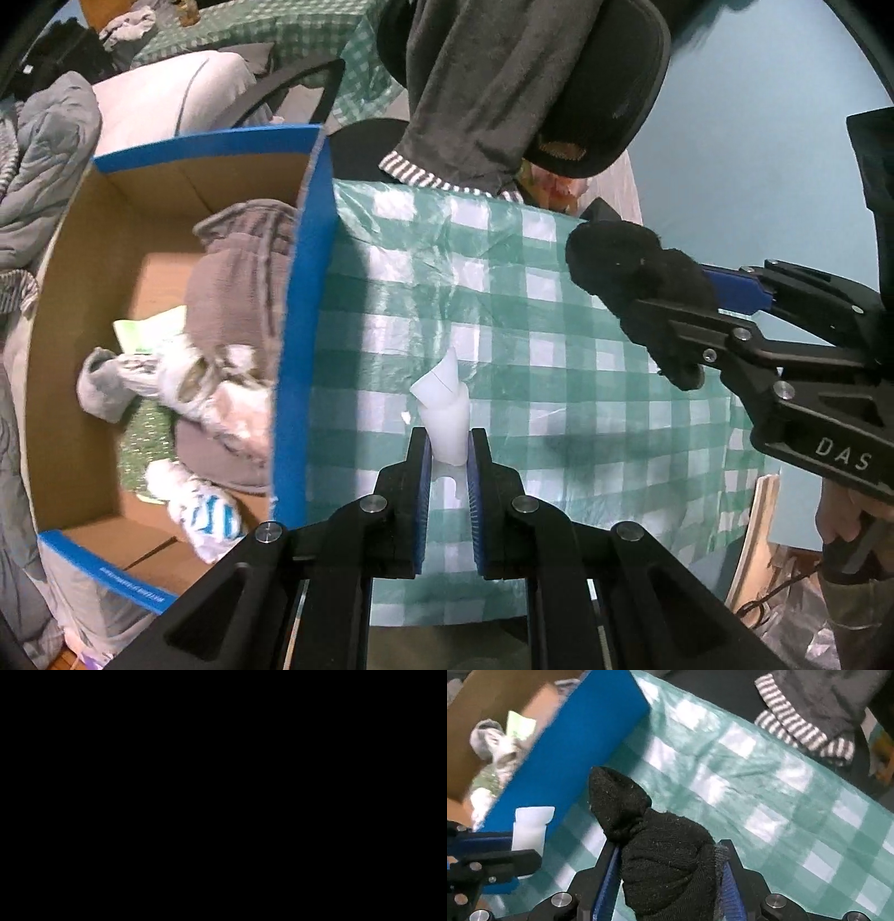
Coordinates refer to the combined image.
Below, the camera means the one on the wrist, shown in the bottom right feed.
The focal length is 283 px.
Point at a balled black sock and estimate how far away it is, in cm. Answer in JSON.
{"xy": [666, 874], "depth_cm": 9.9}
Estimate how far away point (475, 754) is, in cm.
38.0
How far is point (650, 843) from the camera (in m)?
0.104
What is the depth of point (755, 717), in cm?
53.8
